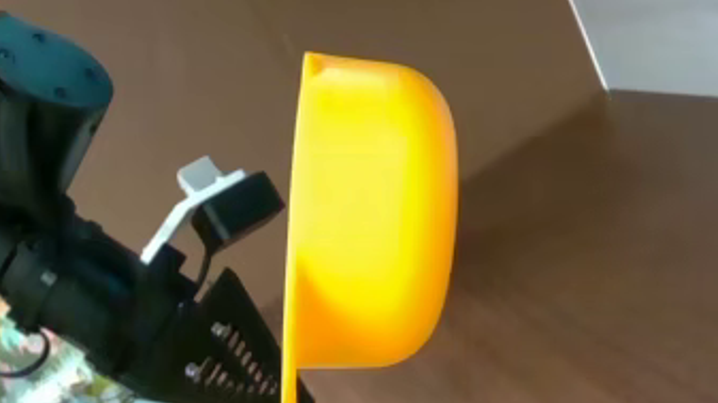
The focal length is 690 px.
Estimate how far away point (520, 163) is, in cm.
100.5
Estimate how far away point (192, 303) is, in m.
0.302
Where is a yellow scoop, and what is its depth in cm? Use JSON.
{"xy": [378, 175], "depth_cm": 11.0}
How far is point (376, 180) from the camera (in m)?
0.110
